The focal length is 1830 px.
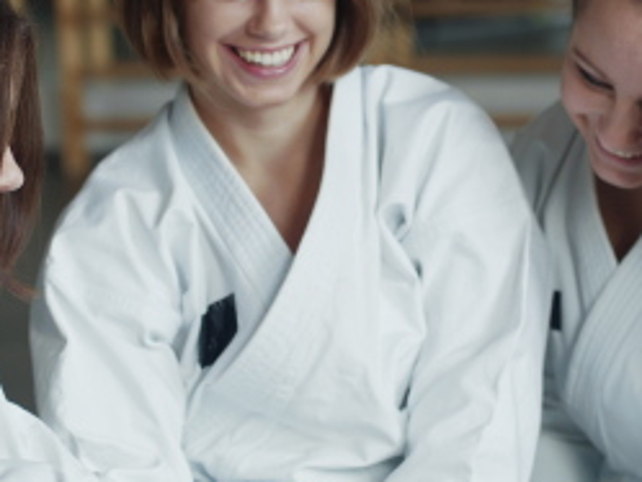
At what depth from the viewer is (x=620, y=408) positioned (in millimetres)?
2143

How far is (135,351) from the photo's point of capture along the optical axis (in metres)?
2.08

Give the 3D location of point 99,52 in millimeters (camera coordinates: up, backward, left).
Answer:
(702, -6863, 826)

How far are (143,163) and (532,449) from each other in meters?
0.57

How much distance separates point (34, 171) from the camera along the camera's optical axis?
1.84 metres

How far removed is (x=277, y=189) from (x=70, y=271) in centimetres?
27

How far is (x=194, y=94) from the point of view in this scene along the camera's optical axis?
7.24 feet

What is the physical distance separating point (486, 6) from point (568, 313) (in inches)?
163

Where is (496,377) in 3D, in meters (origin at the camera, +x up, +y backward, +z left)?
(-0.15, -2.07, -0.20)

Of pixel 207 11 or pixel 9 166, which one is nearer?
pixel 9 166

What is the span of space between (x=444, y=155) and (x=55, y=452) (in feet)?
2.01

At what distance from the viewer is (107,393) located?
2.06 meters

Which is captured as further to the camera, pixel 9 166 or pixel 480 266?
pixel 480 266

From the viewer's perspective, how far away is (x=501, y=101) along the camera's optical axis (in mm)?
6322

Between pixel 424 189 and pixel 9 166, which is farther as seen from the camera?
pixel 424 189

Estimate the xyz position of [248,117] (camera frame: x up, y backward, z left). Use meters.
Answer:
(0.15, -2.19, 0.09)

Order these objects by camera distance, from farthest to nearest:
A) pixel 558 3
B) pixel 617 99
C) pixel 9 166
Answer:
pixel 558 3 > pixel 617 99 > pixel 9 166

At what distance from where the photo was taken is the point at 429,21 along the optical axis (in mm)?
7320

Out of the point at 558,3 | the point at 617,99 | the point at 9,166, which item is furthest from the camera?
the point at 558,3

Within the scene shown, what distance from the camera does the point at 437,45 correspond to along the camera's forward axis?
283 inches

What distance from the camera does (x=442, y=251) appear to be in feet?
7.03

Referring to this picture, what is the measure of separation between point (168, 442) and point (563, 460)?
1.71 ft

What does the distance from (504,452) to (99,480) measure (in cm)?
45
